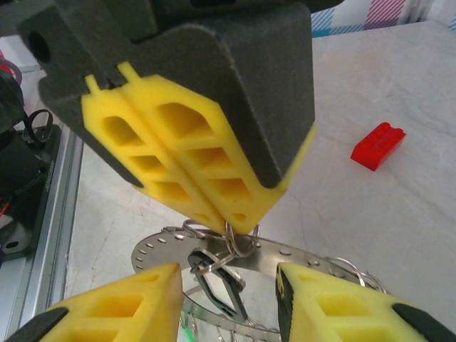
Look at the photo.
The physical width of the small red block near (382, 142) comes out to three centimetres.
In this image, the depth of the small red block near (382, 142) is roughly thirty-two centimetres.
